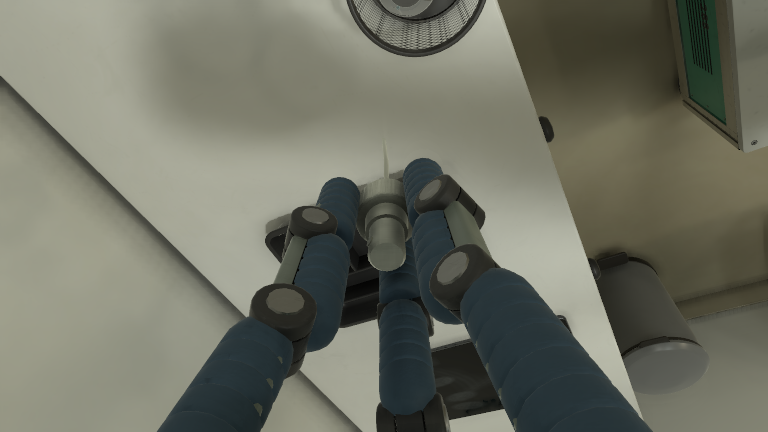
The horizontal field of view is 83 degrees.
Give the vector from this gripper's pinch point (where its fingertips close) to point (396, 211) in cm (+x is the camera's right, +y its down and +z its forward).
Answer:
(0.3, -0.3, -0.8)

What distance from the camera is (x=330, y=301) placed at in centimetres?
10.6

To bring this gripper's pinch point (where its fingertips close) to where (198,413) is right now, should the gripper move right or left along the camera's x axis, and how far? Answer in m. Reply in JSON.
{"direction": "left", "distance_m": 0.032}

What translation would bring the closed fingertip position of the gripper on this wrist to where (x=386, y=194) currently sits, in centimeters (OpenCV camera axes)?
(0.0, -1.0, -0.5)

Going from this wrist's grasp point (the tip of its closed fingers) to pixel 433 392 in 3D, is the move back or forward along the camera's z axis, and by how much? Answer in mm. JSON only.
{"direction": "back", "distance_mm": 49}

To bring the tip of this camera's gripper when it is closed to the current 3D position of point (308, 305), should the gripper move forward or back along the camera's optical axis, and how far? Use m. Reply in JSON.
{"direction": "back", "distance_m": 0.067}

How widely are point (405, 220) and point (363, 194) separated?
2.2cm

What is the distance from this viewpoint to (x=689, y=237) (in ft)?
4.67

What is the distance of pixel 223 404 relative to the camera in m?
0.07

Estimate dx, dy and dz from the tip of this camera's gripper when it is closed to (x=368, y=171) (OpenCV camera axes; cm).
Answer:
(-1.7, -4.6, 26.3)

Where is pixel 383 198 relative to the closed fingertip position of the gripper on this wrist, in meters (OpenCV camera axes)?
(-0.002, -0.008, -0.005)

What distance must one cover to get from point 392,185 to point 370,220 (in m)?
0.02

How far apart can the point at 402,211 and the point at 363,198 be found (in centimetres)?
1.6

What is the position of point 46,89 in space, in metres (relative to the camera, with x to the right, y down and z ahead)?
(-0.312, -0.117, 0.402)

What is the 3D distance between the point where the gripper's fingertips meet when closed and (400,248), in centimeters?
2.5

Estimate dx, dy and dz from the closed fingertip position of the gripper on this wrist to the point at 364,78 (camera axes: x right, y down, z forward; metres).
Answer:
(-0.018, -0.120, 0.209)

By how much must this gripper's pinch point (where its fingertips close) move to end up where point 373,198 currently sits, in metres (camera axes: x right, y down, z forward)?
(-0.005, -0.008, -0.005)

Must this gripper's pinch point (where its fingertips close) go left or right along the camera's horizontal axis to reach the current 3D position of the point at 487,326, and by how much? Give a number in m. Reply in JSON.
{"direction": "right", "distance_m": 0.017}

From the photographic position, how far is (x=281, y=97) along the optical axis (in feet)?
1.28

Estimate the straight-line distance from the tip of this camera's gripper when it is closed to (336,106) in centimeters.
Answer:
25.1
